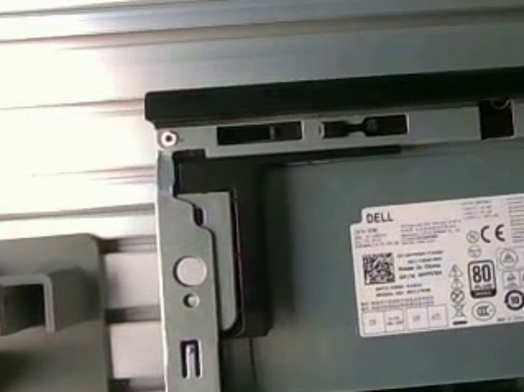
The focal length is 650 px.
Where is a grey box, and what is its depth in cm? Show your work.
Pixel: (312, 351)
Opposite edges: (411, 149), (432, 382)
Span in the image = √((432 - 411)² + (382 - 149)²) = 234 px
Actual span ≈ 7.8 cm
Distance = focal length · actual span / span in the image = 650 · 7.8 / 234 = 21.7 cm
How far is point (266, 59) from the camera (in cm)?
37.8
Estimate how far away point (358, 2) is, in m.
0.381
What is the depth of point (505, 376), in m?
0.215
